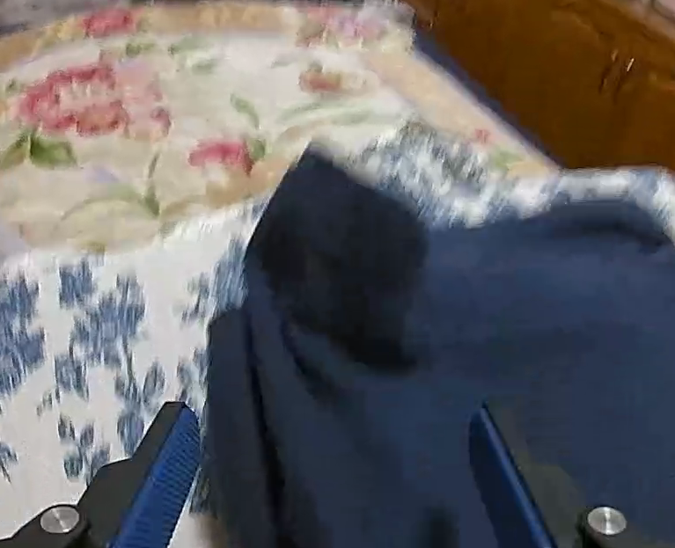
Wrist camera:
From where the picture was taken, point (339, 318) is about six inches away.
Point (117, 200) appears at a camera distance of twenty-five inches.
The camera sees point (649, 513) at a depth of six inches.
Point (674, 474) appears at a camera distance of six inches.
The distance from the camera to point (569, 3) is fifty inches.
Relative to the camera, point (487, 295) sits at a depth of eight inches.
